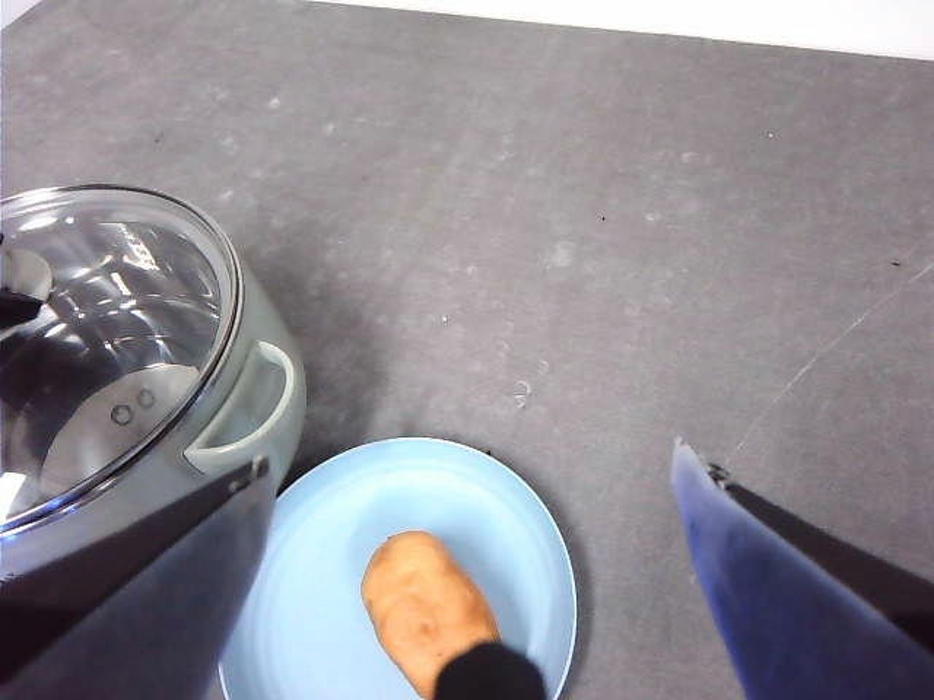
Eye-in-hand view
how much do we shift the wrist sideways to center the fingers on the plate located at column 496, row 511
Measure in cm.
1.2 centimeters to the right.
The potato located at column 425, row 604: how far above or below the gripper axis, as the wrist camera sees it (cm)?
16.8 centimeters down.
For the next grasp on the potato located at column 425, row 604, shift left or shift right?
Left.
how far away is the potato located at column 425, row 604 from the camera in this shot
Measure in cm.
33.1 centimeters.
